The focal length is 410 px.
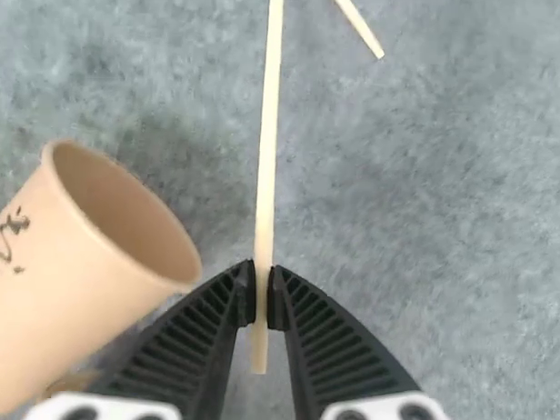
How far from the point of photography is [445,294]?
0.758 ft

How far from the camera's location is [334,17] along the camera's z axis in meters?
0.204

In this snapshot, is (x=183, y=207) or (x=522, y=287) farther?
(x=522, y=287)

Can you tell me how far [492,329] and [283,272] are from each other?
17.3 cm

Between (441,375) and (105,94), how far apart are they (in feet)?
0.754

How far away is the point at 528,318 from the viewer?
0.244m

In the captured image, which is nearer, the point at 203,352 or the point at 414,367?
the point at 203,352

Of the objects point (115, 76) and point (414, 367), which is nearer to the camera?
point (115, 76)

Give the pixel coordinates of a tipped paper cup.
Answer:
(75, 265)

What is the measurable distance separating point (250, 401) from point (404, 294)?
99mm

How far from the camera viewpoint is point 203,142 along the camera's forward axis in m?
0.198

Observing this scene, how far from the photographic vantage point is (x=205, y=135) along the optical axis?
19.7 cm

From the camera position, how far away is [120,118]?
18.9 centimetres

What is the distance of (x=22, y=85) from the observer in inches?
7.16

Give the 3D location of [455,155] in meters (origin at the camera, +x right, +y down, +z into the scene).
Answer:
(0.094, -0.030, 0.223)

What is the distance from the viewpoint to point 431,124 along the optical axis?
0.219 meters

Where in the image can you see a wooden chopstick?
(267, 127)

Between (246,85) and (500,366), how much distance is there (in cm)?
21.5

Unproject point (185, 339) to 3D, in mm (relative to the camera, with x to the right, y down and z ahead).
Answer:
(-22, 30, 96)
